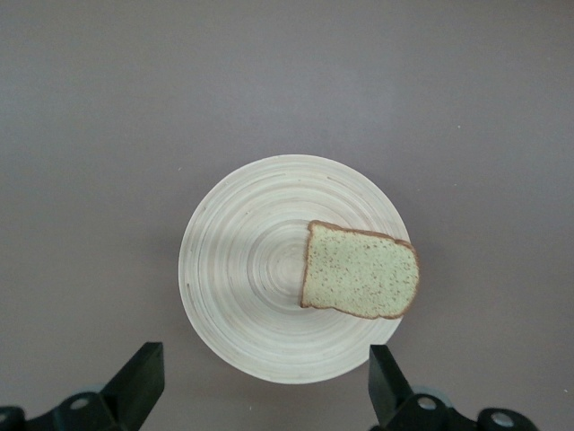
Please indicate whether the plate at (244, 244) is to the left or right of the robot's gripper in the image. left
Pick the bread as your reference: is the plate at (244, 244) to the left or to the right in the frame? left
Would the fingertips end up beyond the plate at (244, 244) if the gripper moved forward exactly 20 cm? No
